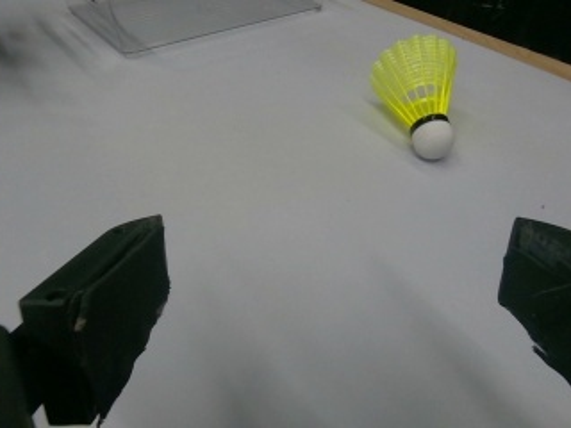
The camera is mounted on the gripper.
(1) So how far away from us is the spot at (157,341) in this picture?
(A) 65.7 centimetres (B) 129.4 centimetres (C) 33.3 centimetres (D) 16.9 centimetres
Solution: D
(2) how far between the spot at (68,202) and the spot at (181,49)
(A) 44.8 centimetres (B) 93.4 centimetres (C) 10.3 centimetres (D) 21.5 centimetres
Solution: D
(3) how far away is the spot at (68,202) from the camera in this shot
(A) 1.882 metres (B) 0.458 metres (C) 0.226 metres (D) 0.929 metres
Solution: C
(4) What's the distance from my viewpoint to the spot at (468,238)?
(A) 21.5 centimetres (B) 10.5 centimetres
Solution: A
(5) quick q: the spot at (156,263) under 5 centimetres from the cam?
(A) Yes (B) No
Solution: B
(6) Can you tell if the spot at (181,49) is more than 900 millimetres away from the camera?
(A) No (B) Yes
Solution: A
